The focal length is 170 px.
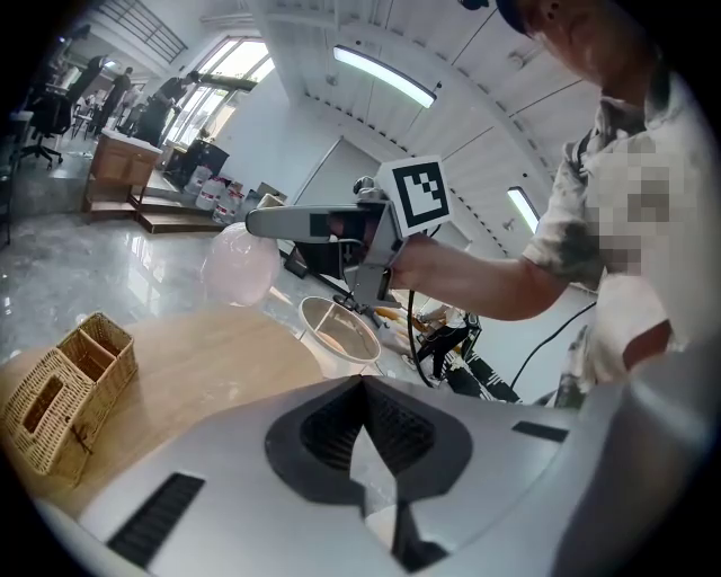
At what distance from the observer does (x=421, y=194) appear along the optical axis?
0.434ft

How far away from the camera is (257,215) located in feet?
0.406

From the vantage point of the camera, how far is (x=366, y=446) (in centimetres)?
72.0

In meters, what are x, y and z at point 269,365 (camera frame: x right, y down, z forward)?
(-0.300, 0.251, 0.498)

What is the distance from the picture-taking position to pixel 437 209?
140 millimetres

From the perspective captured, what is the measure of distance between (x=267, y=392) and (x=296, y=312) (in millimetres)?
1467

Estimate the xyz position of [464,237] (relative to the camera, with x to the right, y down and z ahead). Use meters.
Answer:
(2.429, -1.236, 3.509)

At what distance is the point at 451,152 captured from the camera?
1967 millimetres

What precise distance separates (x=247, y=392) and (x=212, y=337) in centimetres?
21.1

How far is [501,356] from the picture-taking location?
2.509 metres

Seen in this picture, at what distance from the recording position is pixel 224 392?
325mm

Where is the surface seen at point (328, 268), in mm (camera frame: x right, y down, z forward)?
(-38, -25, 199)

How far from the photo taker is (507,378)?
219.8 cm

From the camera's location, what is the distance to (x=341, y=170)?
2972 millimetres

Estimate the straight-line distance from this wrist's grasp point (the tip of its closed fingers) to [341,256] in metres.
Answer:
0.120

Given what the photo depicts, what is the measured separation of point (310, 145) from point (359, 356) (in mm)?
3767

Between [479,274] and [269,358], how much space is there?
0.624 meters

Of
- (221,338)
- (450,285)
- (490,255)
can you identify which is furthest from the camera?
(490,255)

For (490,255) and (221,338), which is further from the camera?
(490,255)

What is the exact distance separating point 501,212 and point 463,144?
1.407 m

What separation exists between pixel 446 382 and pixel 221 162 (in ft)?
18.818

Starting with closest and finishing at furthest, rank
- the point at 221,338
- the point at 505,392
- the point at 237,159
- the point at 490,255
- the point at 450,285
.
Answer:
1. the point at 450,285
2. the point at 221,338
3. the point at 505,392
4. the point at 237,159
5. the point at 490,255

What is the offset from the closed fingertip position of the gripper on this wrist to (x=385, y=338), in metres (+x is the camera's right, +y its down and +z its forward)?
(0.382, 0.694, 2.429)

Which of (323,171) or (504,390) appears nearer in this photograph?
(504,390)

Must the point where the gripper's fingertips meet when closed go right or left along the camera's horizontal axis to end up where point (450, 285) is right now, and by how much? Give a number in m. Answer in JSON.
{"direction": "right", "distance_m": 0.105}

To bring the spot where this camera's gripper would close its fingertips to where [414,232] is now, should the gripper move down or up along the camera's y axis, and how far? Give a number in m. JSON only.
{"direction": "up", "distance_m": 0.104}
